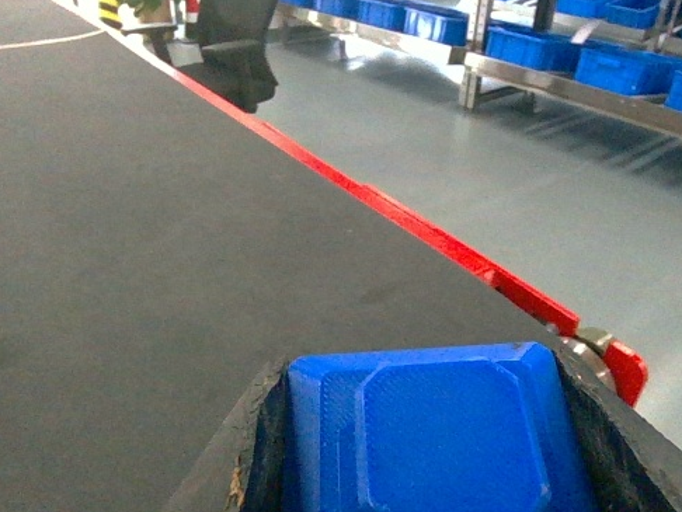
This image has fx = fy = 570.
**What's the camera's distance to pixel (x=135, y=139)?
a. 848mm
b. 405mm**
a.

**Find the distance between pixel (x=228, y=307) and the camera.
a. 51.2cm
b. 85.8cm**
a.

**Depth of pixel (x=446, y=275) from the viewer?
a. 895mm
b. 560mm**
b.

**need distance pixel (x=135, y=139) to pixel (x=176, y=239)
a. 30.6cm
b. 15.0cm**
a.

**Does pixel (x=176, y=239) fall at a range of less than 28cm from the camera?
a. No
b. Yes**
a.

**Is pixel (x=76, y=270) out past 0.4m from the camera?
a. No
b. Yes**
b.

